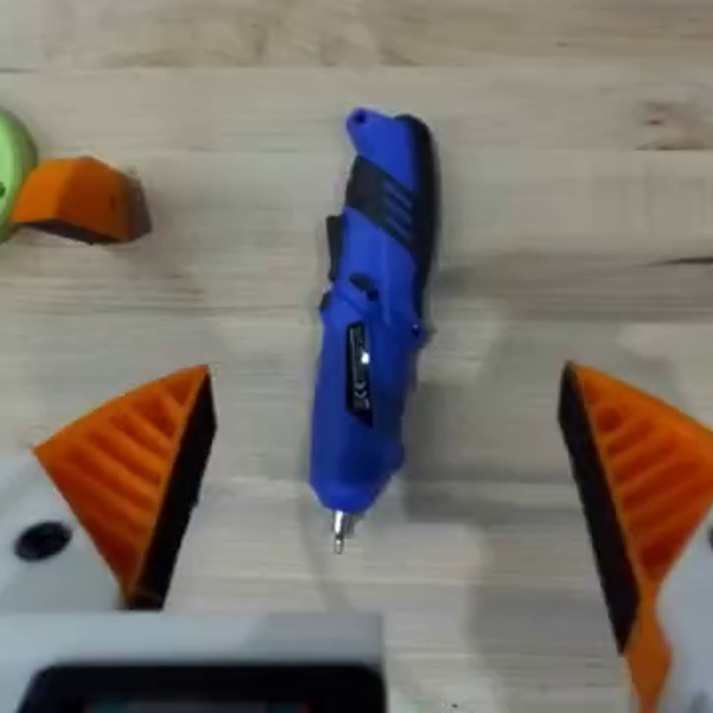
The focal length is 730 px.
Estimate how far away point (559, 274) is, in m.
0.389
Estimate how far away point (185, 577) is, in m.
0.406
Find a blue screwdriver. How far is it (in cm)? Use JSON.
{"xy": [383, 234], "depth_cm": 35.6}
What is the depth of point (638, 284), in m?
0.387
